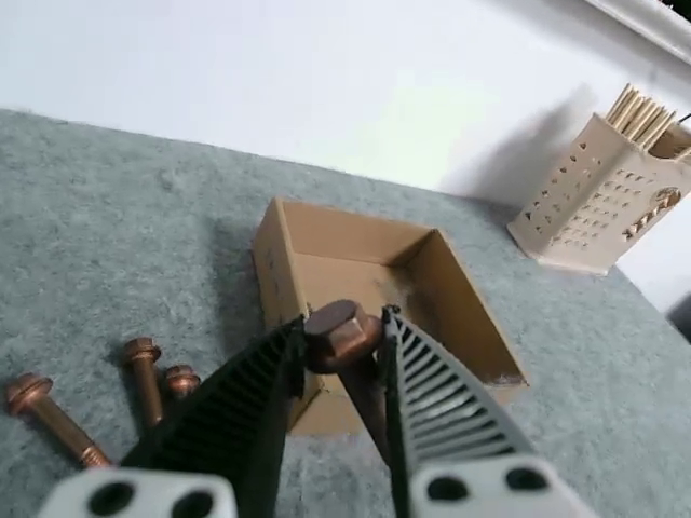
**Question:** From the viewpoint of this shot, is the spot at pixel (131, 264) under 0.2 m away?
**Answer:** no

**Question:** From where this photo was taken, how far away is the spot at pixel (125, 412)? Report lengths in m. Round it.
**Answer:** Around 0.24 m.

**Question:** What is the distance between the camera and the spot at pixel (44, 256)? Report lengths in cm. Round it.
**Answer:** 30 cm or so.

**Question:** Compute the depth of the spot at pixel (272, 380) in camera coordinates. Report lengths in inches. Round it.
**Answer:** About 4 in.

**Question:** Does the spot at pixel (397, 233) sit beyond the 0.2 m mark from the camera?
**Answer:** yes

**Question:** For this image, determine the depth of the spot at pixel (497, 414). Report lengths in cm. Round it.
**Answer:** Estimated at 9 cm.

